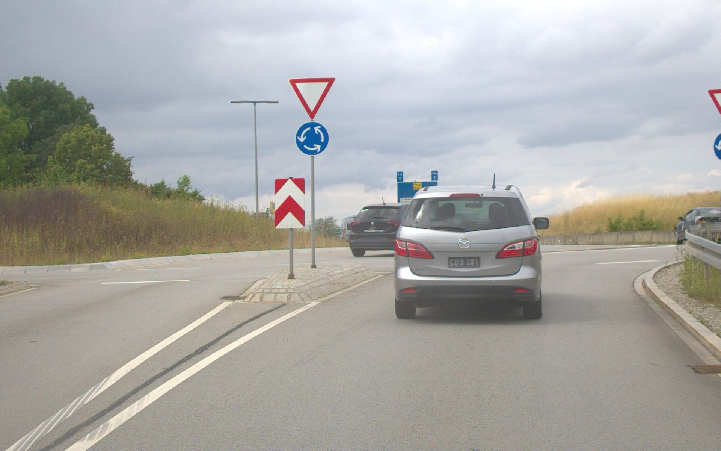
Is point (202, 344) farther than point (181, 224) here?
No

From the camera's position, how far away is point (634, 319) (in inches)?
627

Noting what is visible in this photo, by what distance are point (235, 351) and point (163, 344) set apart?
1.10 meters

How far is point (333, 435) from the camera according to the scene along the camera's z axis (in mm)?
8367

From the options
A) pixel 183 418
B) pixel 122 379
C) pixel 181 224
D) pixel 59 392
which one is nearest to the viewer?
pixel 183 418

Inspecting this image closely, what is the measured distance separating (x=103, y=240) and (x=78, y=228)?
159 centimetres

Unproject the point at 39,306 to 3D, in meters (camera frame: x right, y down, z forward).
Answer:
(-4.56, 1.22, 18.38)

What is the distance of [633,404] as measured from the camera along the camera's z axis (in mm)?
9568

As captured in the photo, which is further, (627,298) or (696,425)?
(627,298)

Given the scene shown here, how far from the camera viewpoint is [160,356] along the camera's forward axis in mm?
12377

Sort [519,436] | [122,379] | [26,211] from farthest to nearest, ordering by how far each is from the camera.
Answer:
1. [26,211]
2. [122,379]
3. [519,436]

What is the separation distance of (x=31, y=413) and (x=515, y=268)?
6.61 m

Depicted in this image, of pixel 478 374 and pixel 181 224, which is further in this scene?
pixel 181 224

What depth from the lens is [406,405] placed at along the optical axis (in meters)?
9.62

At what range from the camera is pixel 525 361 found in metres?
12.0

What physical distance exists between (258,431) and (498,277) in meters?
6.26

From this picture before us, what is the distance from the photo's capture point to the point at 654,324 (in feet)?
50.2

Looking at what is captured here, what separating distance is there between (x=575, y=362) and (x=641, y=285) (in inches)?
378

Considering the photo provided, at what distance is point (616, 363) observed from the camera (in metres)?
11.9

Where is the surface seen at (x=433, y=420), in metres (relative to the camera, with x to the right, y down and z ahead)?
(0.53, 1.38, 8.92)

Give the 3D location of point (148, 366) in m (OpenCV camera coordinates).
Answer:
(-1.90, 1.31, 11.70)

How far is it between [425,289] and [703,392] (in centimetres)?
465

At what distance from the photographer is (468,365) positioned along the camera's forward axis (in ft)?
38.7
